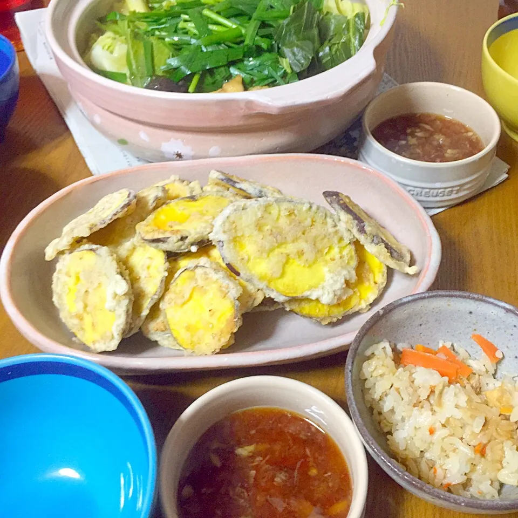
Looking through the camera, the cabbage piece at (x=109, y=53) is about 54.0 centimeters away.
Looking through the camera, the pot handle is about 47.2 centimeters away.
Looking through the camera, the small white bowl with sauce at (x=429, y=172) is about 50.5 centimeters away.
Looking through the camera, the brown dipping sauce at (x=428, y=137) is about 55.3 centimeters away.
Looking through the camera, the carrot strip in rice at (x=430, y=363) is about 42.8 centimeters away.
